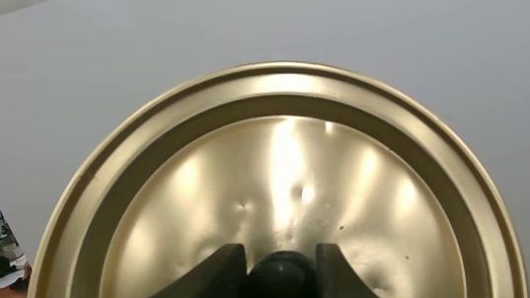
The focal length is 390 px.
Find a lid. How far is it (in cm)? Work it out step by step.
Location: (270, 158)
Opposite edges: (65, 193), (518, 243)
Span in pixels = sqrt((518 - 65)^2 + (243 - 193)^2) = 456 px
Actual span: about 16.4 cm
Distance = focal length * actual span / span in pixels = 390 * 16.4 / 456 = 14.0 cm
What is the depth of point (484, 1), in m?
0.420
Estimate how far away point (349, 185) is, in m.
0.150
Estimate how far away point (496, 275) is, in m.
0.136
